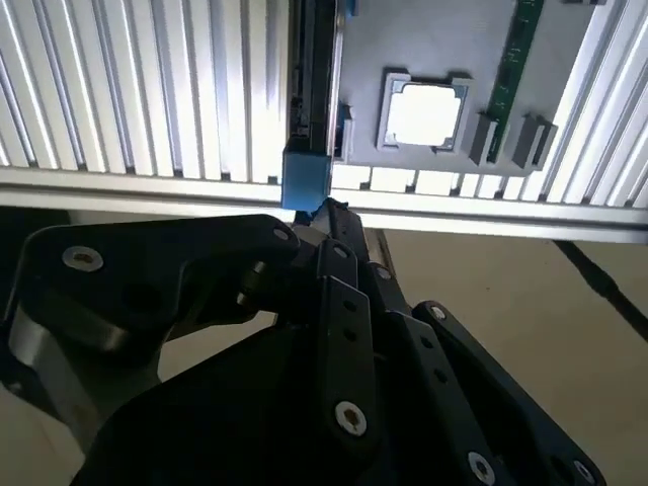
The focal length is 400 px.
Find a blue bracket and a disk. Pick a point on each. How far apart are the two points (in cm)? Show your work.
Blue bracket: pixel (305, 184), depth ≈ 17.6 cm
Disk: pixel (309, 91), depth ≈ 15.8 cm
Difference across the image ≈ 3.4 cm
Depth difference = 17.6 - 15.8 = 1.8 cm
Straight-line distance = √(difference across the image² + depth difference²) = √(3.4² + 1.8²) = 3.8 cm
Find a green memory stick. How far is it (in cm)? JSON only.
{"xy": [517, 50], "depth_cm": 27.3}
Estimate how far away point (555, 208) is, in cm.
35.2
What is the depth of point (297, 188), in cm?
17.7
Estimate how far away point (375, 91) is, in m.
0.29
